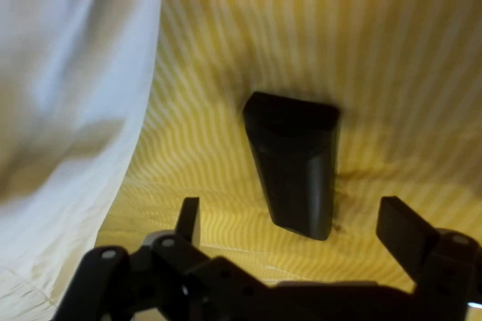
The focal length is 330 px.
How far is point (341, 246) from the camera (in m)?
0.307
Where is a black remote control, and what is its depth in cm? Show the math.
Position in the image: (296, 170)
Endpoints: (255, 163), (336, 169)
Size in pixels = sqrt((336 - 255)**2 + (169 - 163)**2) = 81 px
True size ~ 5.0 cm
Depth = focal length * true size / size in pixels = 330 * 5.0 / 81 = 20.4 cm
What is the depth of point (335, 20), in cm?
13.1
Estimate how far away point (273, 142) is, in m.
0.189
